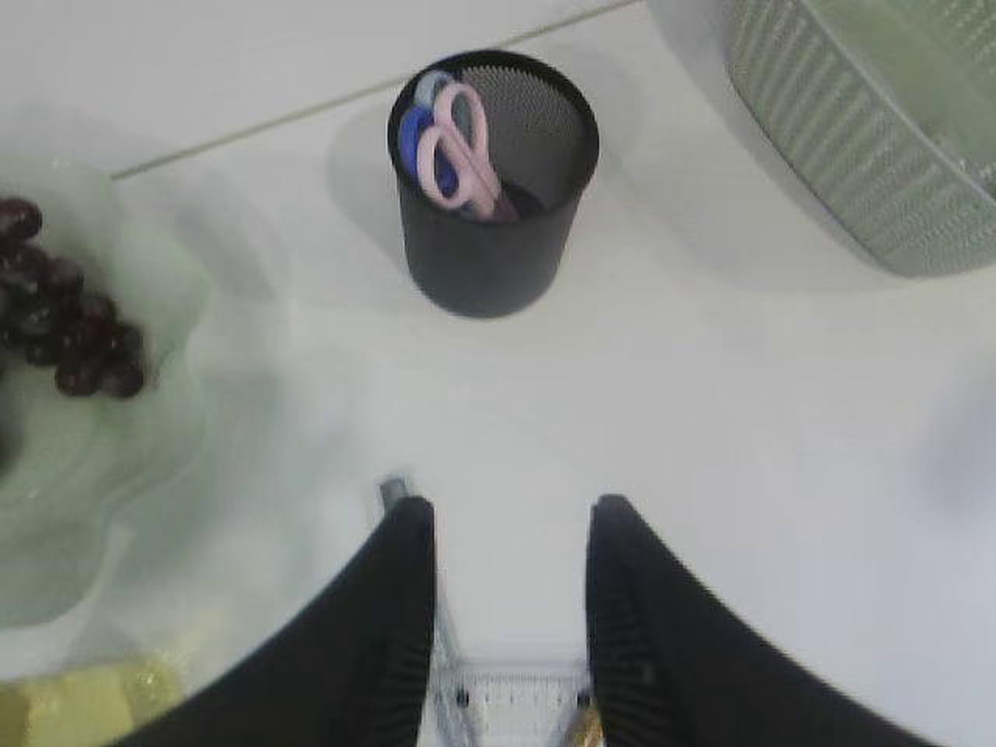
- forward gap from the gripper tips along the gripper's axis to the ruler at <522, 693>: 153 mm
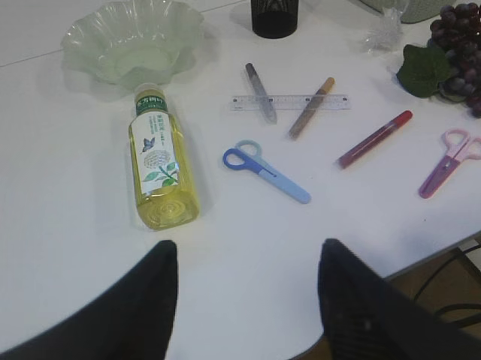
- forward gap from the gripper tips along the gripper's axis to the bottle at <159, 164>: 261 mm
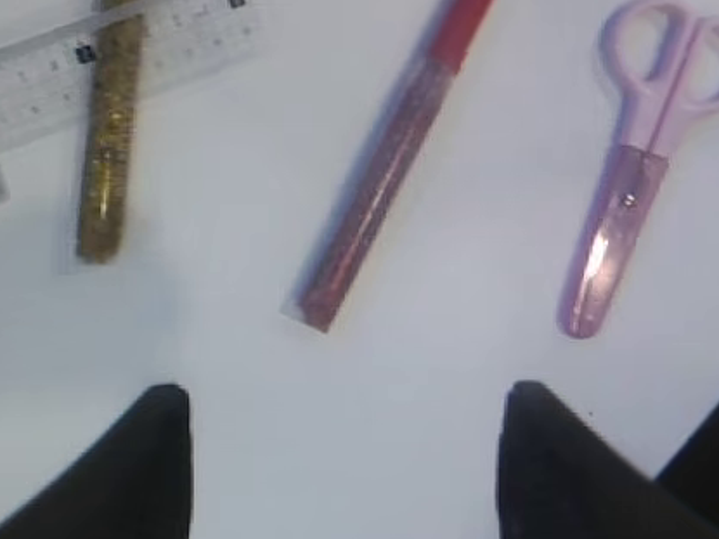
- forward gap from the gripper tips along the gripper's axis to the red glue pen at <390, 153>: 170 mm
